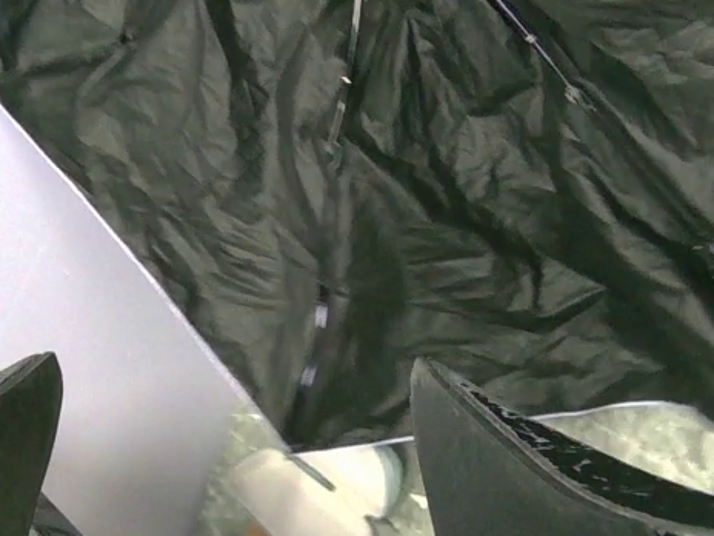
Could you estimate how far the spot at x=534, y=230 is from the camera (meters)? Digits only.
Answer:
0.510
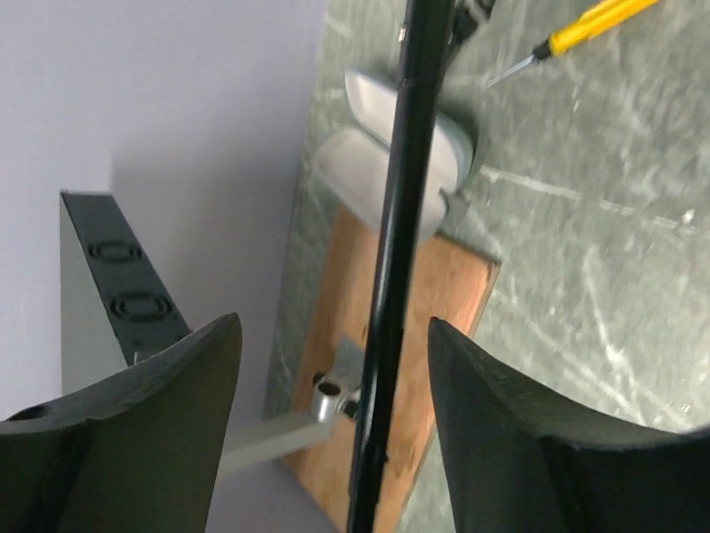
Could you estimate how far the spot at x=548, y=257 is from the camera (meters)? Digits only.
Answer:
0.420
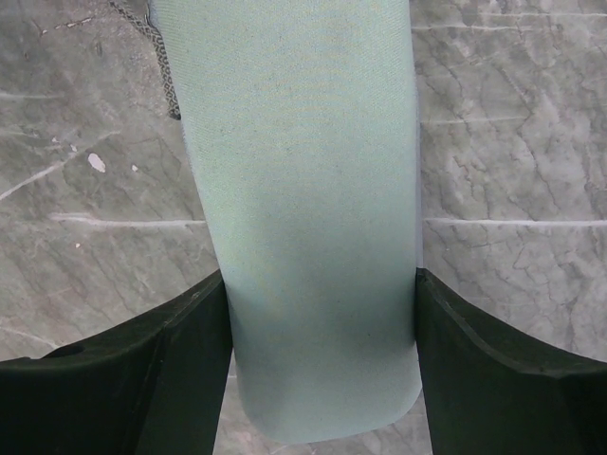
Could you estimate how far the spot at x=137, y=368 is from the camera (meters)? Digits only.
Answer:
0.078
